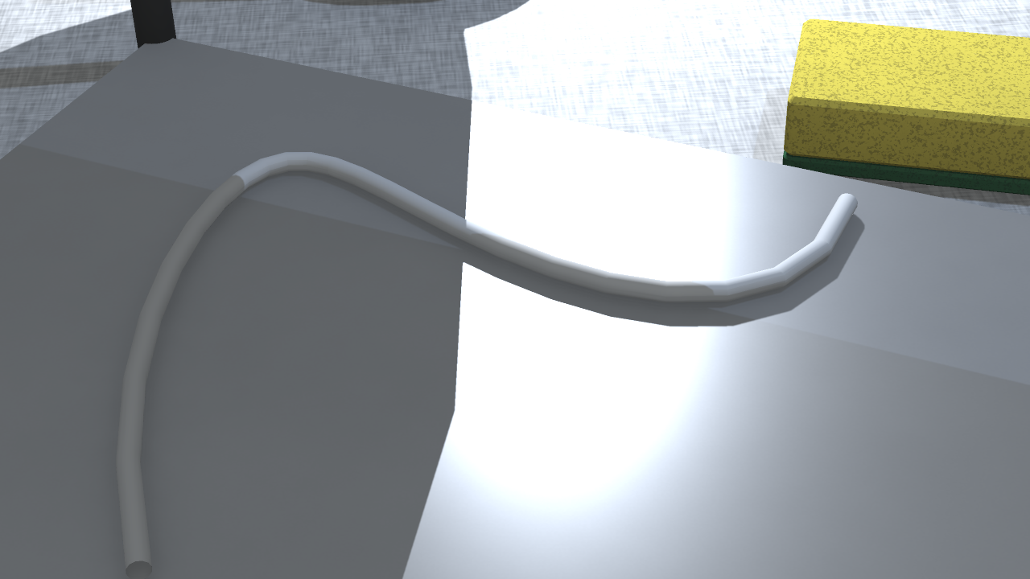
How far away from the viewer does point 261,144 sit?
0.641 m

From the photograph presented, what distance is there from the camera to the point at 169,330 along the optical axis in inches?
21.78

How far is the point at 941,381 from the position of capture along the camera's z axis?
52.6cm

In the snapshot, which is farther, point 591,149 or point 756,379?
point 591,149

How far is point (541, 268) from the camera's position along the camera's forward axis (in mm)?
569

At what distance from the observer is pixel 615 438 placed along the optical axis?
1.667 feet

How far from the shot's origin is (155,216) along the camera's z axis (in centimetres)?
60.5

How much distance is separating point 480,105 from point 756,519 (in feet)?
0.772

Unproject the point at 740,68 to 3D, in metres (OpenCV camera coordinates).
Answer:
(0.090, -0.088, 0.710)

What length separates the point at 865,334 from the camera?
0.545 metres

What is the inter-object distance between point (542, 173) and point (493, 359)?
106mm

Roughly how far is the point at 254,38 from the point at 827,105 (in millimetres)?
247

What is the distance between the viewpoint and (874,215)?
0.598 metres

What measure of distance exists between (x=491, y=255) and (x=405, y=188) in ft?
0.142

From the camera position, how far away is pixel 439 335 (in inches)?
21.59

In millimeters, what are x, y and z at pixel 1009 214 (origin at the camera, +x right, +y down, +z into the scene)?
(165, -25, 597)

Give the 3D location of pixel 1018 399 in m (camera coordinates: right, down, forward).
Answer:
(0.146, 0.032, 0.519)

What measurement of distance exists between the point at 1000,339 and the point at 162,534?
255mm

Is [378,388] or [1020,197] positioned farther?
[1020,197]

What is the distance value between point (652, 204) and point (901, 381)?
11.8 centimetres
